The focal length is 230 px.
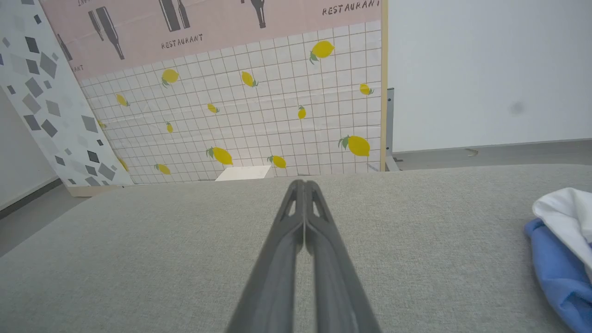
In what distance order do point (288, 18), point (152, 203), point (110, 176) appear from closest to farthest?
point (152, 203)
point (288, 18)
point (110, 176)

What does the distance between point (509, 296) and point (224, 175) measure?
946 millimetres

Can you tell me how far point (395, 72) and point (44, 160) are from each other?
89.88 inches

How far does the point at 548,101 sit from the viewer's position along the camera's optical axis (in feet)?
2.78

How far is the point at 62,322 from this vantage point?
0.22 metres

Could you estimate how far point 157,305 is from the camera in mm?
228

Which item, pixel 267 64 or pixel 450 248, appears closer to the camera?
pixel 450 248

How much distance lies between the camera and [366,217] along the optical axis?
0.973 feet

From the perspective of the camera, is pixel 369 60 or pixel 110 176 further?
pixel 110 176

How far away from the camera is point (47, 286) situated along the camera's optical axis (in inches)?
10.87

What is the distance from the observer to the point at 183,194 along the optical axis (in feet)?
1.45

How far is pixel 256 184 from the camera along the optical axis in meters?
0.43

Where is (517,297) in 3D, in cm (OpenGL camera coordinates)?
(18.5, -11.0, -18.0)

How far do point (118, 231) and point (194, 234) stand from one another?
149 mm

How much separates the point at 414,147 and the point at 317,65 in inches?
23.50

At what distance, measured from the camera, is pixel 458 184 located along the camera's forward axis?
0.33 metres

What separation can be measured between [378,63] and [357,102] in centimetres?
14.0

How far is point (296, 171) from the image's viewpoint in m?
0.98

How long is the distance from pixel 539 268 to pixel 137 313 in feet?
1.21

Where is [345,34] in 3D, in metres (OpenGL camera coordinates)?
(0.158, 0.414, -0.712)

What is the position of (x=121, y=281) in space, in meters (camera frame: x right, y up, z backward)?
(-0.208, -0.138, -0.263)

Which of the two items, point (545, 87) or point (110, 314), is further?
point (545, 87)

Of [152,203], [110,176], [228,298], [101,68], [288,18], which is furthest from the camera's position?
[110,176]
